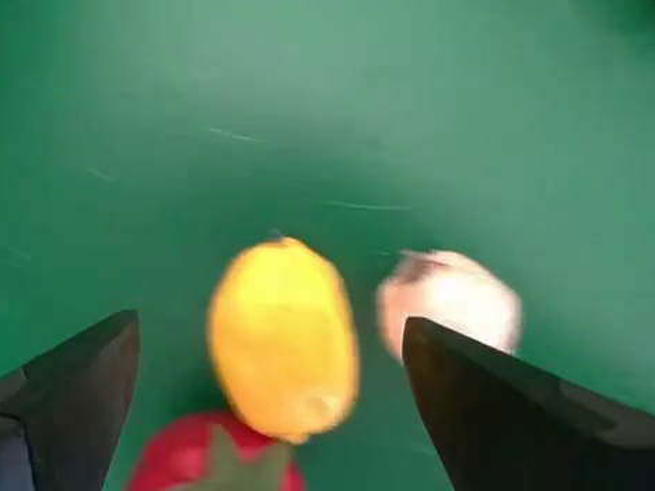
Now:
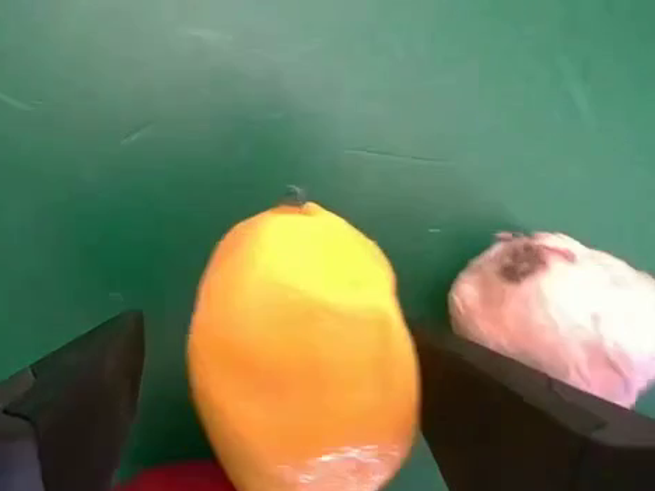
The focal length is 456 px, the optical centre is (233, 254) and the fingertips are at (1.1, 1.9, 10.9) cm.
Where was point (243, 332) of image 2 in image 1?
[241, 322]
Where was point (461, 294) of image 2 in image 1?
[382, 291]
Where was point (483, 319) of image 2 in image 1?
[392, 307]
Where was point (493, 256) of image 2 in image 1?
[402, 268]
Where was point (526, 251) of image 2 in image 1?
[419, 265]
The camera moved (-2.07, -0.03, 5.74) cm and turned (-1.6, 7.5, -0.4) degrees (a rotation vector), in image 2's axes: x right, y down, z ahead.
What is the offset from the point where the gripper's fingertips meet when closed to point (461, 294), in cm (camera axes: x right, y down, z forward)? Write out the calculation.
Match in image 1: (382, 291)
Lens distortion: small
Corrected for the turn = (382, 291) rotated by (1.6, -7.5, 0.4) degrees = (318, 278)
Disparity in x = 318 − 461 = -143 px
Pixels from centre = 318 − 233 = 85 px
Depth = (focal length × move right − pixels from centre × move ahead) / disparity = (456 × (-2.07) − 85 × 5.74) / (-143) = (-943.92 − 487.9) / (-143) = -1431.82 / (-143) = 10.0 cm
Right of the camera = (x − centre x) × depth / focal length = (461 − 233) × 10.0 / 456 = 5.0 cm
Down from the camera = (y − centre y) × depth / focal length = (294 − 254) × 10.0 / 456 = 0.9 cm
Offset = (right, down, depth) − fingertips = (5.0, 0.9, 10.0) − (1.1, 1.9, 10.9) = (3.9, -1.0, -0.9) cm
Between the fingers? maybe
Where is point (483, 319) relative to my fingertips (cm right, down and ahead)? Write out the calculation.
Match in image 1: (392, 307)
Lens distortion: small
Corrected for the turn = (392, 307) rotated by (1.6, -7.5, 0.4) degrees = (327, 293)
Disparity in x = 327 − 483 = -156 px
Pixels from centre = 327 − 233 = 94 px
Depth = (focal length × move right − pixels from centre × move ahead) / disparity = (456 × (-2.07) − 94 × 5.74) / (-156) = (-943.92 − 539.56) / (-156) = -1483.48 / (-156) = 9.5 cm
Right of the camera = (x − centre x) × depth / focal length = (483 − 233) × 9.5 / 456 = 5.2 cm
Down from the camera = (y − centre y) × depth / focal length = (319 − 254) × 9.5 / 456 = 1.4 cm
Offset = (right, down, depth) − fingertips = (5.2, 1.4, 9.5) − (1.1, 1.9, 10.9) = (4.1, -0.5, -1.4) cm
Between the fingers? maybe
